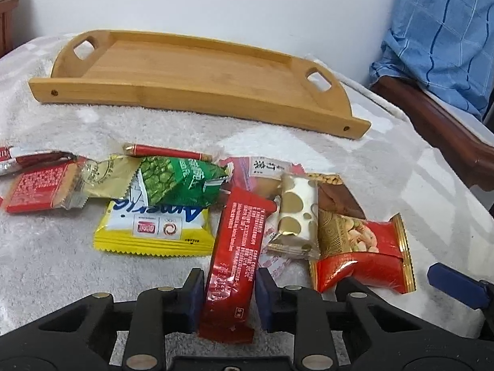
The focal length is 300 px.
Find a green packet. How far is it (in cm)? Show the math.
Location: (183, 182)
Edges: (141, 180), (222, 183)
Span in the image = √((222 − 141)² + (183 − 180)²) = 81 px
Actual span ≈ 5.2 cm
Distance = focal length × actual span ÷ span in the image = 300 × 5.2 ÷ 81 = 19.3 cm
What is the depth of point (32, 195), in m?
0.17
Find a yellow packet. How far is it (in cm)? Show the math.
Location: (133, 227)
Edges: (106, 210), (208, 219)
Span in the image = √((208 − 106)² + (219 − 210)²) = 102 px
Actual span ≈ 6.3 cm
Distance = focal length × actual span ÷ span in the image = 300 × 6.3 ÷ 102 = 18.5 cm
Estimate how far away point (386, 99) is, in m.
0.67
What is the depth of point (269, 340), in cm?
15.9
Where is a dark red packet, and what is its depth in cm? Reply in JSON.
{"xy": [238, 242], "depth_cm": 16.7}
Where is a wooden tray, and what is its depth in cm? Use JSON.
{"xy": [131, 68], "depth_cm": 33.8}
